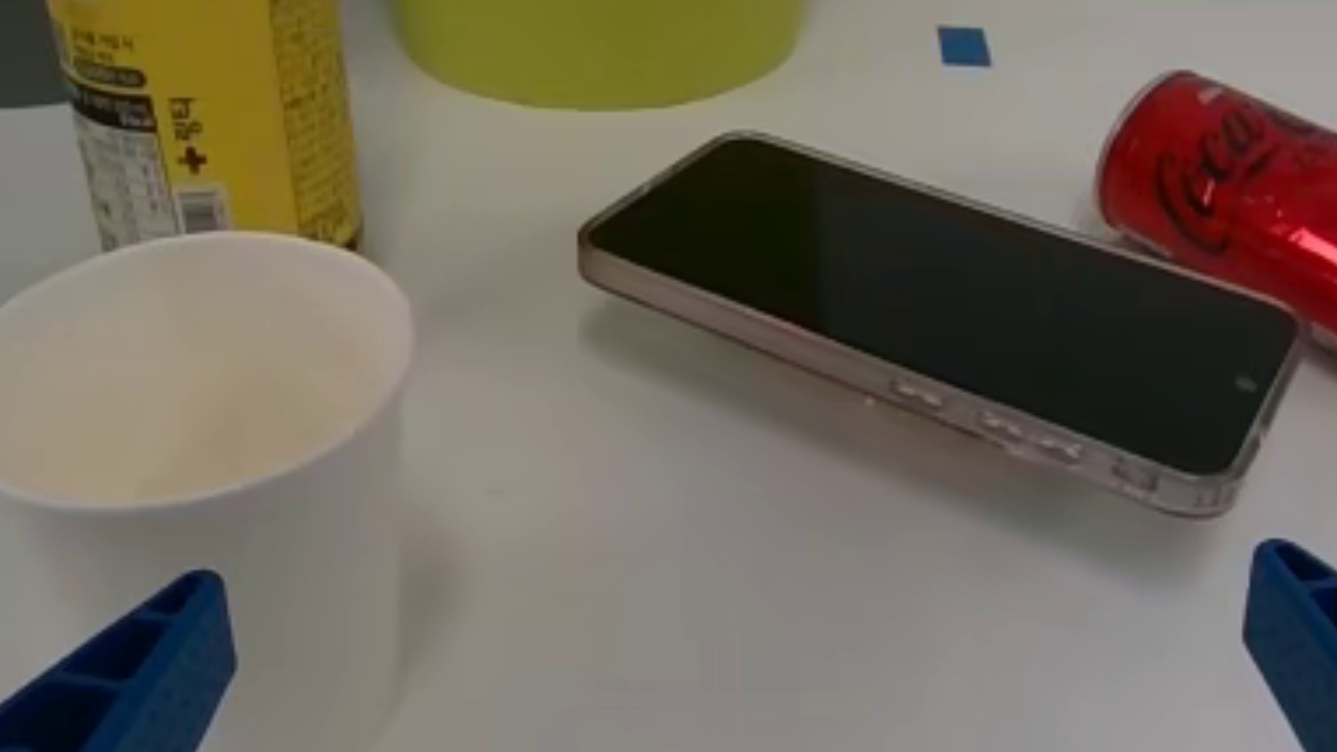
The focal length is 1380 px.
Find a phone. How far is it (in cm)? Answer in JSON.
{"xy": [1121, 372], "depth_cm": 29.5}
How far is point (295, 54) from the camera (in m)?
0.313
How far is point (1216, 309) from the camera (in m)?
0.318
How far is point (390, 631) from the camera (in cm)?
24.6
